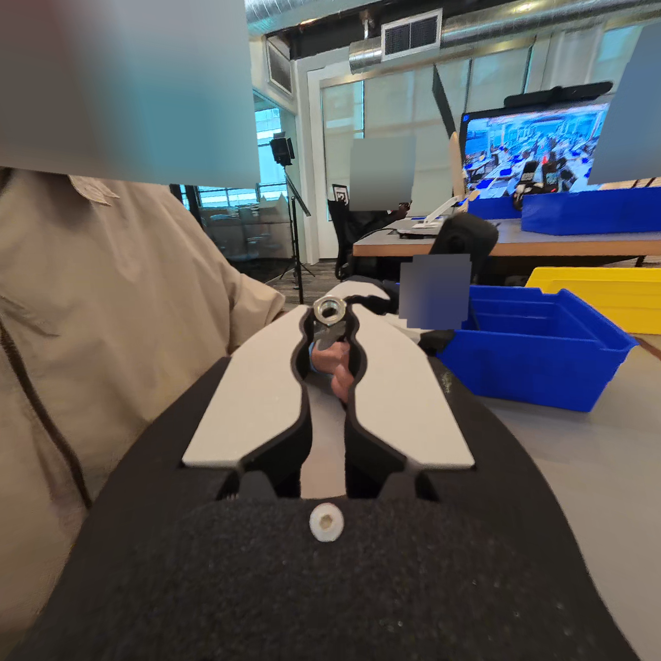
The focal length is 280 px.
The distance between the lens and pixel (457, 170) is 106.8 cm.
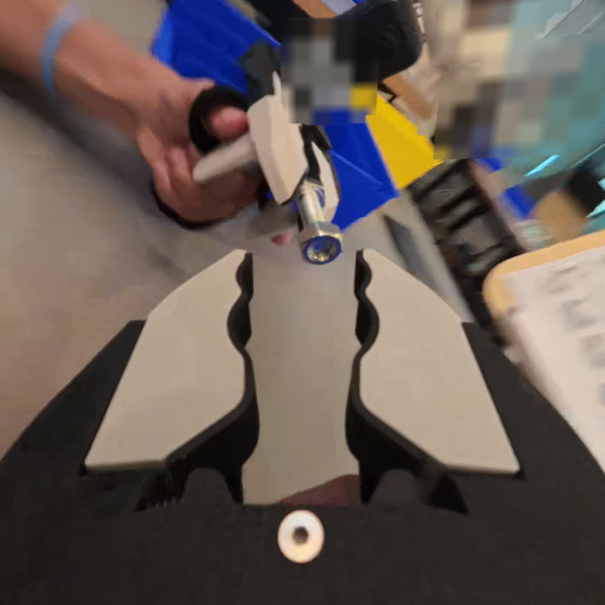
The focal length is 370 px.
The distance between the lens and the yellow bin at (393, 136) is 68.9 cm.
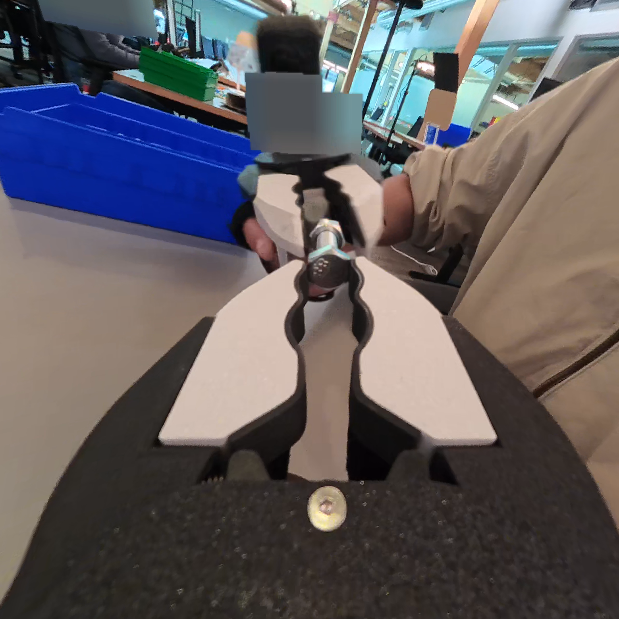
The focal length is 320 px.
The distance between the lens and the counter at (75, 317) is 27.5 cm.
